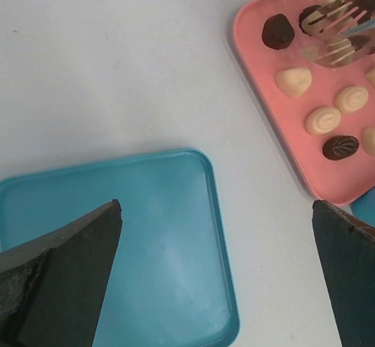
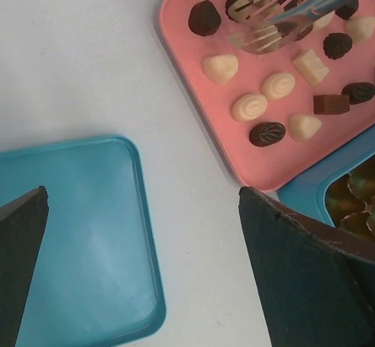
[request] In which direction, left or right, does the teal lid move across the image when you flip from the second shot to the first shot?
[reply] right
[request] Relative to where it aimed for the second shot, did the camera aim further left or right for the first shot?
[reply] left
